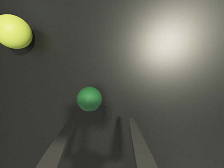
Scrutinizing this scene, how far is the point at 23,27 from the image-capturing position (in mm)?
208

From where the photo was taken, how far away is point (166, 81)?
21.1 cm

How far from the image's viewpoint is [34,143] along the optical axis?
0.862 ft

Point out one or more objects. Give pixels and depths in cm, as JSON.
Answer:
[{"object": "ball", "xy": [89, 98], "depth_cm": 19.2}]

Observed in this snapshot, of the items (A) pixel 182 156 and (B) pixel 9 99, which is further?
(B) pixel 9 99

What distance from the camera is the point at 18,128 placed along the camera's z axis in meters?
0.27

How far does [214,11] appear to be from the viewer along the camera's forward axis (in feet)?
0.63

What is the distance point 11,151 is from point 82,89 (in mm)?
240

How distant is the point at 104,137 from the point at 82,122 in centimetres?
5.3

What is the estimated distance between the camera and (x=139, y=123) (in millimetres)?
224

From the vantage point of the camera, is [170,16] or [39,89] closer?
[170,16]

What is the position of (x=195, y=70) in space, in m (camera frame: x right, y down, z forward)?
(0.140, -0.023, 0.203)

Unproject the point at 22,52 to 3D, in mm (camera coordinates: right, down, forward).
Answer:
(-185, -66, 251)

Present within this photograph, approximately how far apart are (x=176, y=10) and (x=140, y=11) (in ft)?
0.19

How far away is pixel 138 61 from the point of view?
0.709ft

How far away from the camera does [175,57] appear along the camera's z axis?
0.677 ft

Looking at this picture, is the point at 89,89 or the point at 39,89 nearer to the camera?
the point at 89,89

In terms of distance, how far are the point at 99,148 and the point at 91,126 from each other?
0.149 ft
